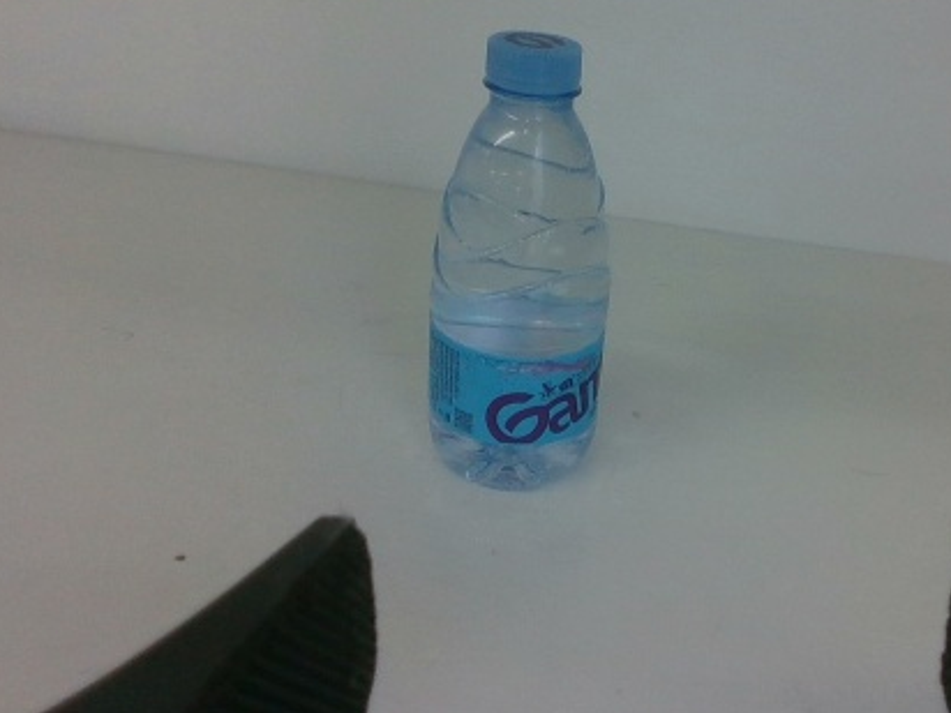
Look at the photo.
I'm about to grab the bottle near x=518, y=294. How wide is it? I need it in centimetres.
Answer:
6.3 cm
